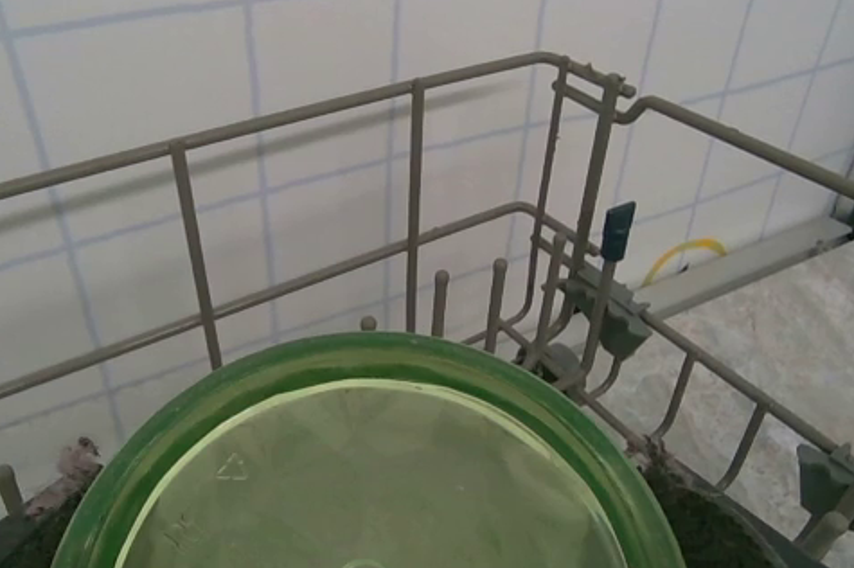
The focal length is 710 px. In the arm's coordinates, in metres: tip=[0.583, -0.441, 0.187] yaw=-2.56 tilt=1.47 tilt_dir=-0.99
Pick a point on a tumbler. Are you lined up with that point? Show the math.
Tumbler: pixel (365, 545)
Where the gripper would land, going straight down: (372, 503)
Offset right in the image ~ -0.001 m
Offset up in the image ~ -0.007 m
Image right, in the arm's axes = (cos(yaw), sin(yaw)) = (cos(-2.56), sin(-2.56)) = (-0.836, -0.549)
Image up, in the arm's axes = (-sin(yaw), cos(yaw)) = (0.549, -0.836)
Move = offset right * image right + offset up * image up = -0.001 * (-0.836, -0.549) + (-0.007) * (0.549, -0.836) = (-0.003, 0.006) m
Goal = tip + move = (0.583, -0.441) + (-0.003, 0.006) = (0.580, -0.435) m
Distance to move = sqrt((-0.003)**2 + 0.006**2) = 0.007 m
Lined up (within 0.02 m)? 0.007 < 0.02, so yes
